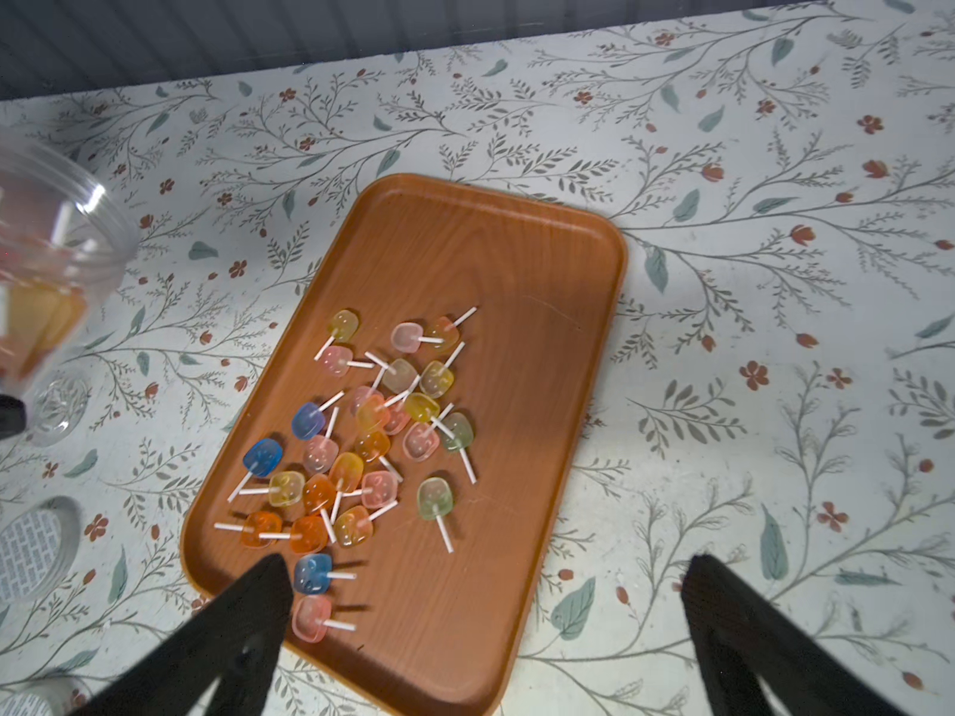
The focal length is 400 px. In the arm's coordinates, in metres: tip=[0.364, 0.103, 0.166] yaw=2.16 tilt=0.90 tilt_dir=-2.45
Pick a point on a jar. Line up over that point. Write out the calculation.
Jar: pixel (18, 249)
Spot straight below the gripper: (530, 563)
Error right in the image ≈ -0.150 m
Error up in the image ≈ 0.086 m
Image right, in the arm's axes = (cos(yaw), sin(yaw)) = (cos(2.16), sin(2.16)) = (-0.556, 0.831)
Image up, in the arm's axes = (-sin(yaw), cos(yaw)) = (-0.831, -0.556)
Move = error right * image right + error up * image up = -0.150 * (-0.556, 0.831) + 0.086 * (-0.831, -0.556) = (0.012, -0.172) m
Target = tip + move = (0.364, 0.103) + (0.012, -0.172) = (0.376, -0.069) m
Length of the move = sqrt(0.012^2 + (-0.172)^2) = 0.172 m
Lined up before moving (within 0.02 m)? 0.172 >= 0.02, so no
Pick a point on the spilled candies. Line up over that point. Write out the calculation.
Spilled candies: pixel (365, 433)
Spot straight below the gripper: (530, 563)
Error right in the image ≈ -0.105 m
Error up in the image ≈ 0.070 m
Image right, in the arm's axes = (cos(yaw), sin(yaw)) = (cos(2.16), sin(2.16)) = (-0.556, 0.831)
Image up, in the arm's axes = (-sin(yaw), cos(yaw)) = (-0.831, -0.556)
Move = error right * image right + error up * image up = -0.105 * (-0.556, 0.831) + 0.070 * (-0.831, -0.556) = (0.000, -0.126) m
Target = tip + move = (0.364, 0.103) + (0.000, -0.126) = (0.364, -0.023) m
Length of the move = sqrt(0.000^2 + (-0.126)^2) = 0.126 m
Lined up before moving (within 0.02 m)? 0.126 >= 0.02, so no
